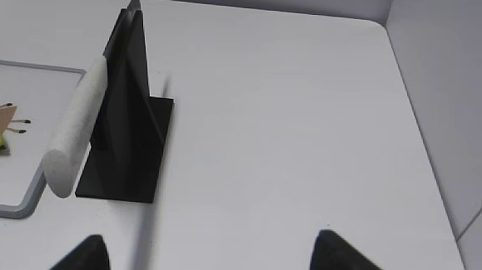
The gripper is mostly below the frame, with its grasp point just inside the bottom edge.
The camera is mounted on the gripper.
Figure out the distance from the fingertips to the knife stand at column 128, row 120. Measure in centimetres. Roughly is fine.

30 cm.

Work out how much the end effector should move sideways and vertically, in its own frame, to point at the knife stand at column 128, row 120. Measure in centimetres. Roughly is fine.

8 cm to the left; 4 cm down.

